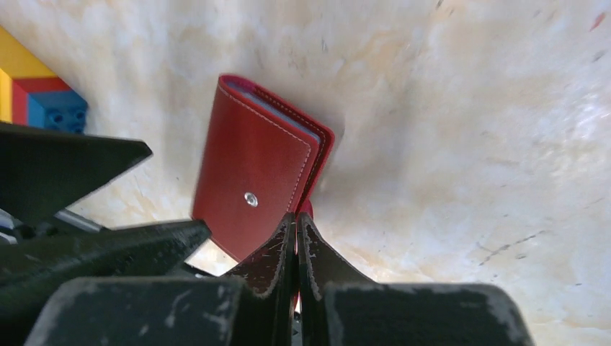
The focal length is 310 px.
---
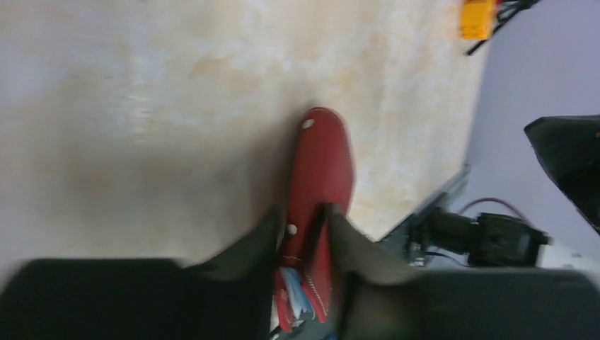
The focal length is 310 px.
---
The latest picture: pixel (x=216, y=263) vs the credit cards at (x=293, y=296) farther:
The credit cards at (x=293, y=296).
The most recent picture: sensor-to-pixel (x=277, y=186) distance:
18.8 centimetres.
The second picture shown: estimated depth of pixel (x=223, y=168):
15.1 centimetres.
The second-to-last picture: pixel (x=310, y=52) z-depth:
15.9 centimetres.
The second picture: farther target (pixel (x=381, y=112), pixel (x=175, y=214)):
Pixel (x=381, y=112).
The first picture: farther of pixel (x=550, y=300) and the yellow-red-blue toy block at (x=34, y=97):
The yellow-red-blue toy block at (x=34, y=97).
